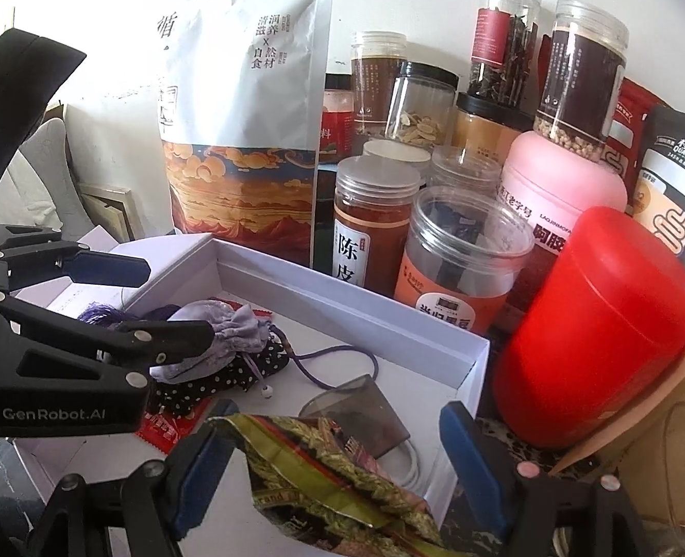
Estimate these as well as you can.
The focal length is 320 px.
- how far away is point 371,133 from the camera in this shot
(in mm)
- ~307 millimeters
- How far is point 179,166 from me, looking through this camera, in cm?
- ~23.1 centimeters
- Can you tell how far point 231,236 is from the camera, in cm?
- ~24.6 centimeters
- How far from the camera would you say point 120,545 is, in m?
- ~0.102 meters
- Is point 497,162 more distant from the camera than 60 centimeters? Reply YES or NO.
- NO
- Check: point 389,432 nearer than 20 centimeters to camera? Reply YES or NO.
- YES
